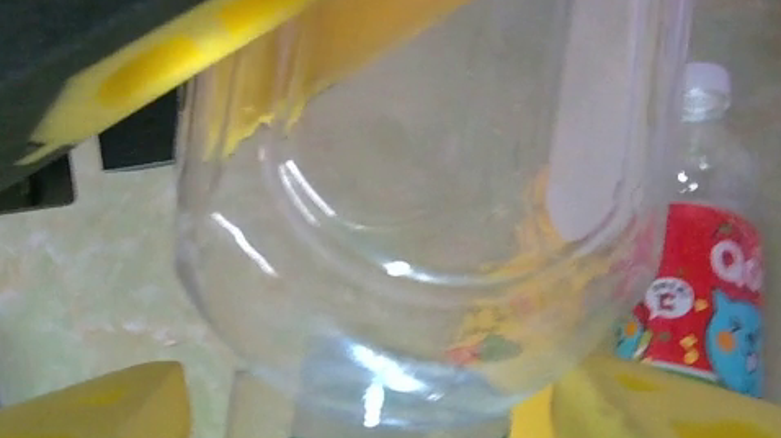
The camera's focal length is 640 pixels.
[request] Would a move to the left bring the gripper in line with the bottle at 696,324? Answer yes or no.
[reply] No.
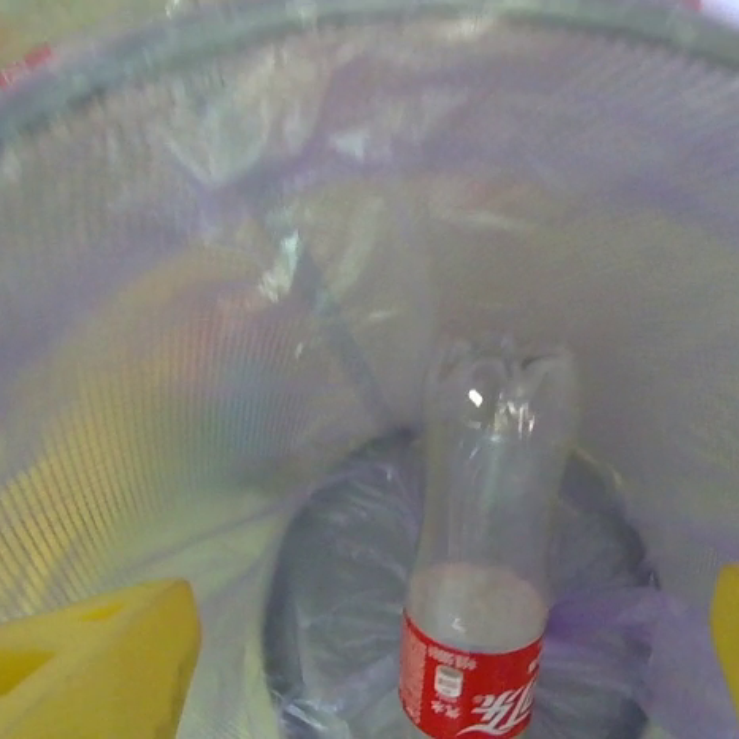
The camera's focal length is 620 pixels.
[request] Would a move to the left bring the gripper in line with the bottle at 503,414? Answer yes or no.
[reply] No.
